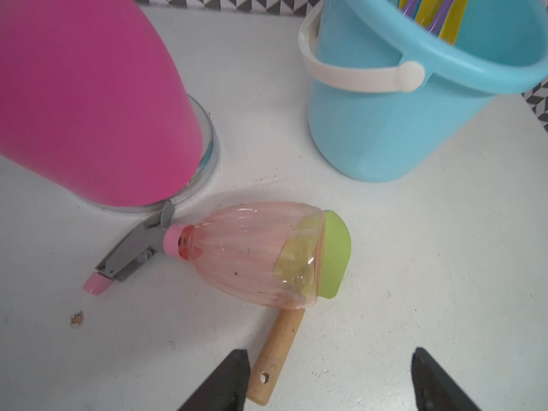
1. camera to the surface at (213, 55) distance pls
374 mm
2. Distance of the surface at (213, 55) relative to the surface at (170, 235)?
277 mm
3. If I'm looking through this camera, how far away is the surface at (160, 269)?
246 mm
4. Looking at this photo, is the surface at (370, 74) farther from the camera than the surface at (216, 321)?
no
5. Tell me the distance from the viewpoint to the surface at (170, 235).
221 mm
6. Quick one: depth of the surface at (423, 392)?
68 mm
